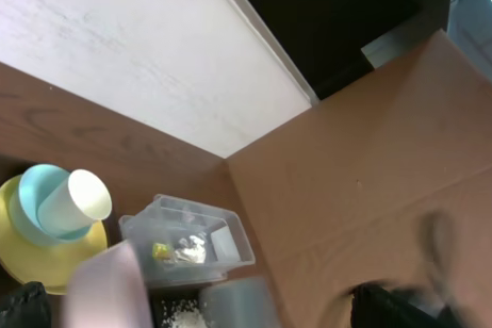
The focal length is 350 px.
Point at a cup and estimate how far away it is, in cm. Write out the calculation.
Position in the image: (78, 205)
Opposite edges: (48, 232), (103, 182)
Span in pixels = sqrt((103 - 48)**2 + (232 - 182)**2) = 74 px
Physical span ~ 10.2 cm
Distance from the camera = focal length * physical span / span in pixels = 350 * 10.2 / 74 = 48.2 cm
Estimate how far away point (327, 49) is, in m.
1.054
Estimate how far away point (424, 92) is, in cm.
97.8
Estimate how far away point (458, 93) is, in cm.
93.4
